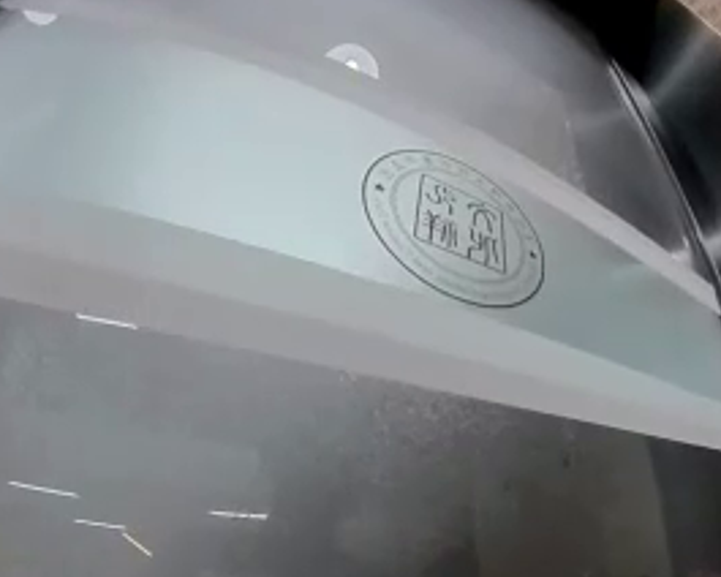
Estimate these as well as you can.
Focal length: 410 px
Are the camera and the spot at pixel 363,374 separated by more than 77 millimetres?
Yes
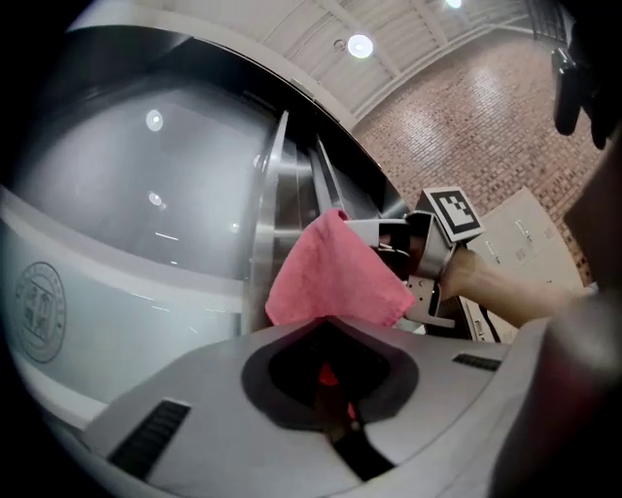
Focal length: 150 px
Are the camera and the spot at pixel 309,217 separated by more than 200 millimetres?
Yes
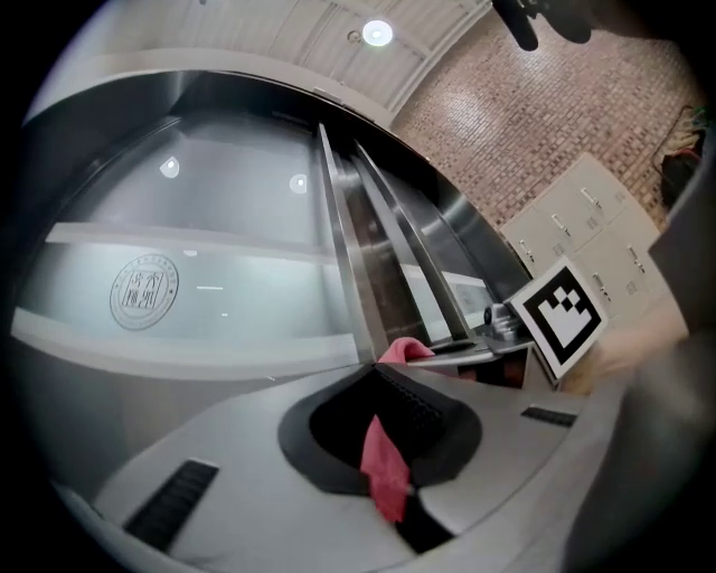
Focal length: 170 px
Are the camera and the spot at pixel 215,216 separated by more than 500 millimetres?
No
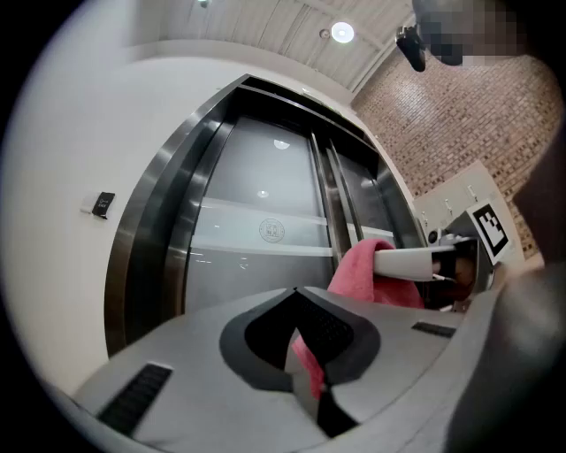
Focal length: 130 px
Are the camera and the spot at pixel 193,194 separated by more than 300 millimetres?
Yes
